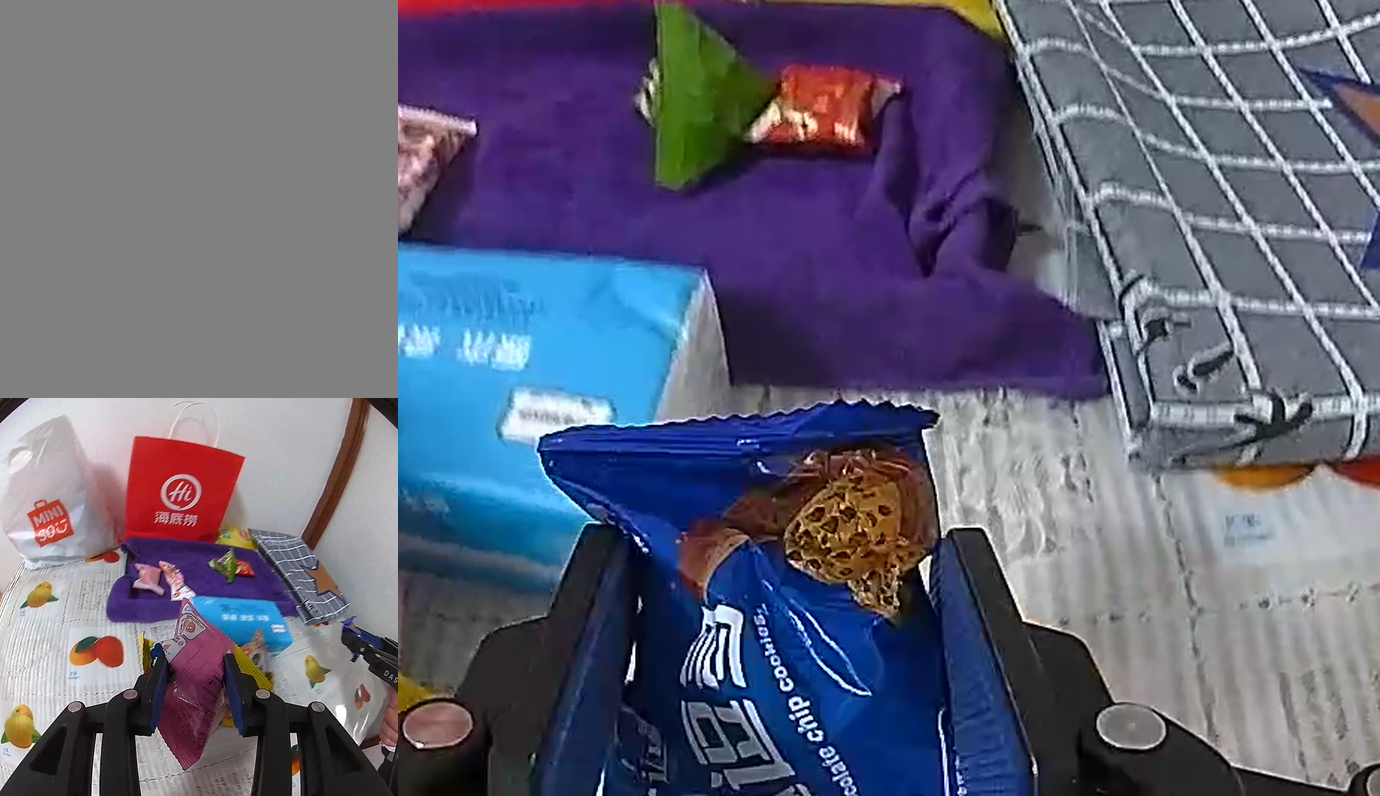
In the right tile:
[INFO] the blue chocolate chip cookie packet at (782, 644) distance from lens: 11 centimetres
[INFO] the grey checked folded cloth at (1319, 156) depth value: 36 centimetres
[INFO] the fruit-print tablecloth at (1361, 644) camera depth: 24 centimetres
